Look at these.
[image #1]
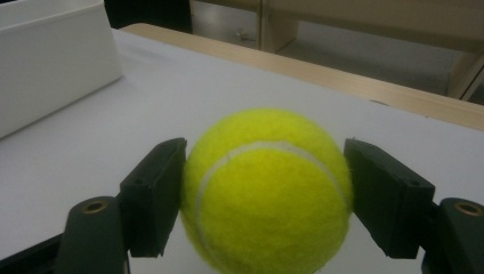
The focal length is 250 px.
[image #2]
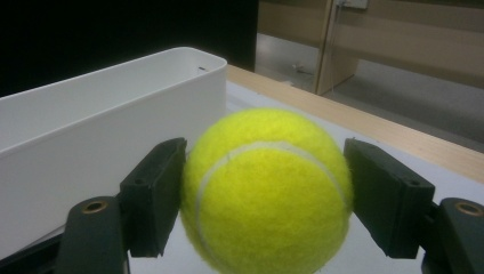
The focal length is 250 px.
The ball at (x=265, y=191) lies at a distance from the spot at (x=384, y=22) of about one hundred sixty-four centimetres.
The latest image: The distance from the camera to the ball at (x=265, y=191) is seven centimetres.
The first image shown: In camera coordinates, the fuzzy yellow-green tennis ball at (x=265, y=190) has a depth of seven centimetres.
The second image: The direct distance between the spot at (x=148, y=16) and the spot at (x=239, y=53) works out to fifty-four centimetres.
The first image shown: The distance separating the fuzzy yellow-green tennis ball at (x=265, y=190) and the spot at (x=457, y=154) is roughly twenty-five centimetres.
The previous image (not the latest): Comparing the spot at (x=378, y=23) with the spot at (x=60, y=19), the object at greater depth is the spot at (x=378, y=23).
